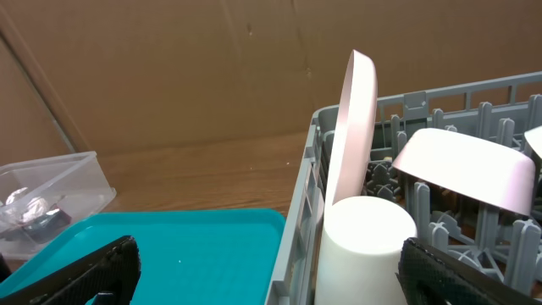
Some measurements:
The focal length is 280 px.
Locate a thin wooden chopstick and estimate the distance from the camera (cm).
This photo doesn't show any thin wooden chopstick.
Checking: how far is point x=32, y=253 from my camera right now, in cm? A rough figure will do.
approximately 45 centimeters
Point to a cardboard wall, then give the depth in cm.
x=169, y=68, 68 centimeters
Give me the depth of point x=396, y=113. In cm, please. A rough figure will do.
approximately 42 centimeters
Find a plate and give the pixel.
x=351, y=127
